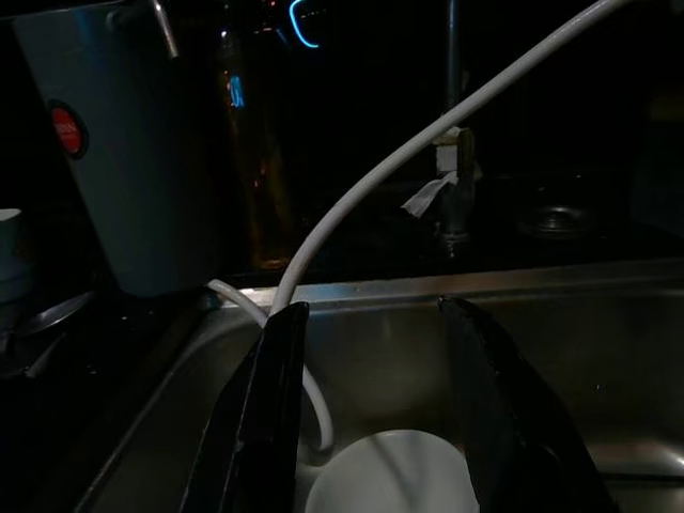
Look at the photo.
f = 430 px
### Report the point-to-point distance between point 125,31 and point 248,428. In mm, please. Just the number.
339

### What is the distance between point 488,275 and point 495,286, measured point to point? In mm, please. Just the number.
12

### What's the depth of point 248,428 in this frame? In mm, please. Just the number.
66

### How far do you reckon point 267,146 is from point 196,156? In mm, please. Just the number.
64

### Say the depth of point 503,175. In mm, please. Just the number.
450

